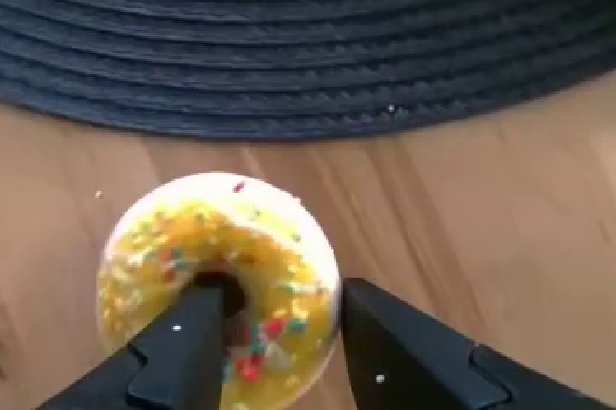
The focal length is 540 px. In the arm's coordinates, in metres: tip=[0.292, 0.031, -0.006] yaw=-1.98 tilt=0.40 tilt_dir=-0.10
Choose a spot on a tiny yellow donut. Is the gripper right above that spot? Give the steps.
Tiny yellow donut: at (180, 254)
Going straight down, the gripper lands at: (290, 299)
Gap right in the picture ≈ -0.021 m
Gap up in the picture ≈ 0.010 m
Picture right, in the arm's axes = (cos(yaw), sin(yaw)) = (cos(-1.98), sin(-1.98)) = (-0.398, -0.917)
Picture up, in the arm's axes = (-sin(yaw), cos(yaw)) = (0.917, -0.398)
Move = gap right × picture right + gap up × picture up = -0.021 × (-0.398, -0.917) + 0.010 × (0.917, -0.398) = (0.018, 0.015) m
New position = tip + move = (0.292, 0.031) + (0.018, 0.015) = (0.310, 0.046) m
Distance to move = √(0.018² + 0.015²) = 0.023 m
Lined up (within 0.02 m)? 0.023 ≥ 0.02, so no
